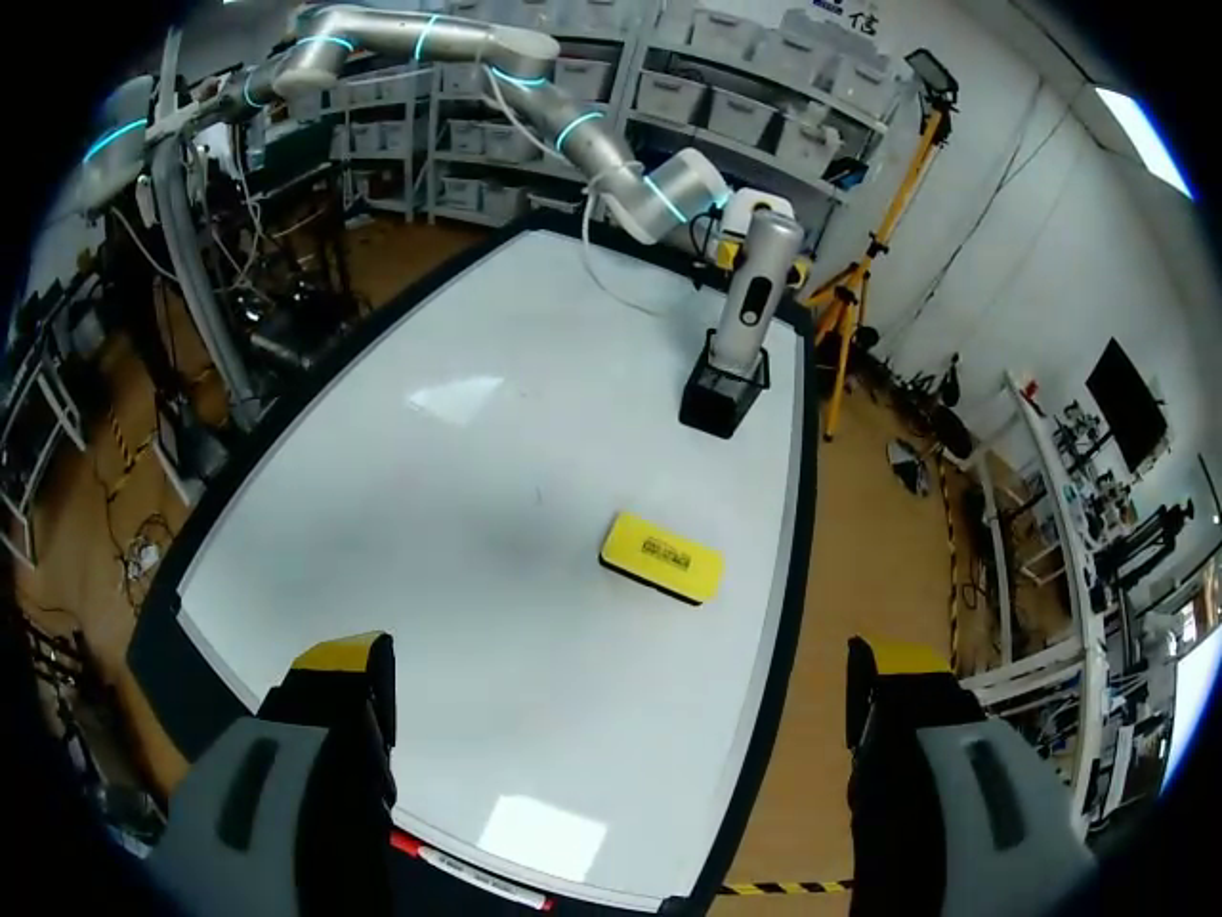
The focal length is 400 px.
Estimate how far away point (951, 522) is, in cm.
166.2
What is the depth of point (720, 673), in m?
0.324
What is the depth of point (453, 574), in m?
0.327
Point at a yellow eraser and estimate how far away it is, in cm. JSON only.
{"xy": [652, 554], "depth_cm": 35.2}
